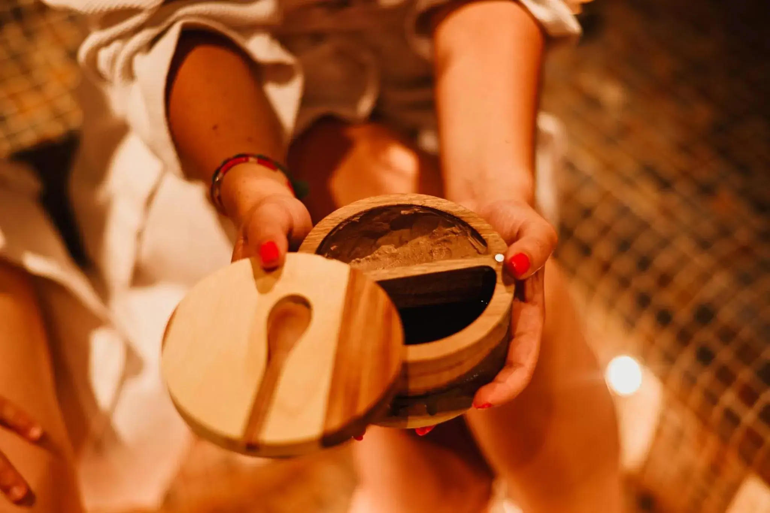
If I'm looking through this camera, how far away is the beaded bracelet at 255,159? I need it in cm. A rough figure will do. Spell it out. -> Fifty-five centimetres.
Do you know how wide the wooden lid is? I need it in cm. A rough figure will do. Spell it out. -> Ten centimetres.
Estimate the distance that separates the wooden lid at 283,354 and the beaded bracelet at 255,159. I need it in cm. A rough figure will do. Spell it out. -> Nineteen centimetres.
